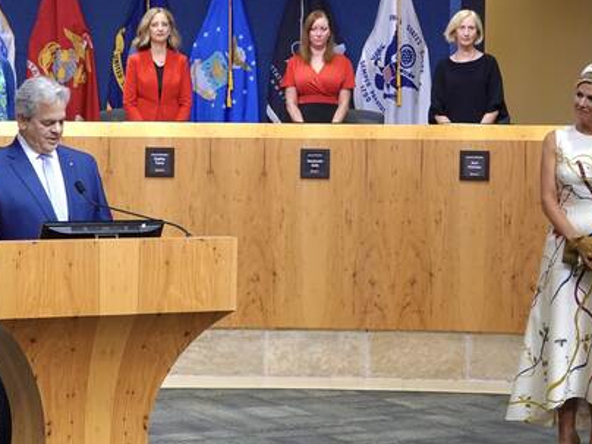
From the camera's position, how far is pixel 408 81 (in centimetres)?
1175

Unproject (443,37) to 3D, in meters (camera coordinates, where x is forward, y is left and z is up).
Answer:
(12.00, -1.05, 1.31)

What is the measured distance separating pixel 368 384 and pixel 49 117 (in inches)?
143

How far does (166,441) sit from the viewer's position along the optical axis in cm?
666

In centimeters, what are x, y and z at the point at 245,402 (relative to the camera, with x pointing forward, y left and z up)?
(775, 23, -83)

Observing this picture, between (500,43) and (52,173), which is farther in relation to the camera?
(500,43)

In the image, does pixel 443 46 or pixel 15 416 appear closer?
pixel 15 416

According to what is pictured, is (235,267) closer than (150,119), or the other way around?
(235,267)

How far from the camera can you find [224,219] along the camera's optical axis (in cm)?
821

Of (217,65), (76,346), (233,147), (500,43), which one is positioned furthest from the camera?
(500,43)

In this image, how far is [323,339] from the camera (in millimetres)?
8345

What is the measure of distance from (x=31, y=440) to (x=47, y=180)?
0.88 metres

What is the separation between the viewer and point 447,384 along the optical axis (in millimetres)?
8326

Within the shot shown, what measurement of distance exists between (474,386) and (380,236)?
2.84 ft

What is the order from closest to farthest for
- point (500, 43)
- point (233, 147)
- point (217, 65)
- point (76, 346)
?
point (76, 346) → point (233, 147) → point (217, 65) → point (500, 43)

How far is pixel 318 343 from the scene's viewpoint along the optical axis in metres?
8.34

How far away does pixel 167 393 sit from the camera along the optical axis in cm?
793

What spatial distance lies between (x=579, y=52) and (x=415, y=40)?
4.83 meters

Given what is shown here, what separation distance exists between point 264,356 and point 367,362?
1.67 feet

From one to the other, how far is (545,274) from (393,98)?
5.51 m

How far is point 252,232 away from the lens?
27.0 feet

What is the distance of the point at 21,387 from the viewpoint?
468 centimetres

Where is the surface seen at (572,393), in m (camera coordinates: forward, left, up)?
(6.21, -1.00, -0.62)
